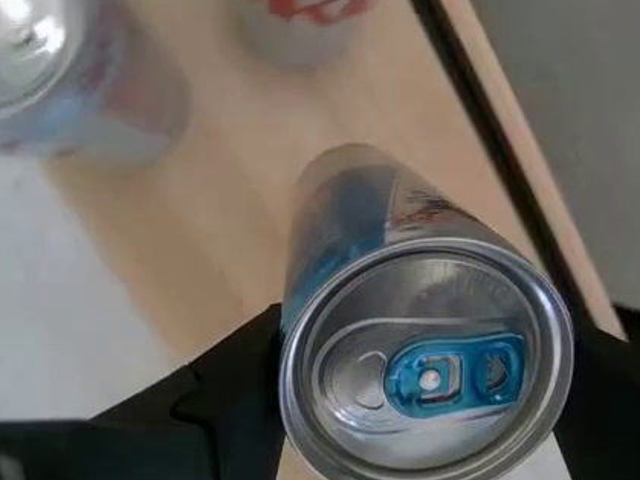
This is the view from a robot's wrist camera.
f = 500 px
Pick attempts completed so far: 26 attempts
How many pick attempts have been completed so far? 26 attempts
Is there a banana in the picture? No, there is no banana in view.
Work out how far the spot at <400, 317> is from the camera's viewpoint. approximately 8.1 cm
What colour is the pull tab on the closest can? Blue
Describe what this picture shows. A black gripper holds a drink can, seen from its top, above a light wood-coloured surface with other cans nearby.
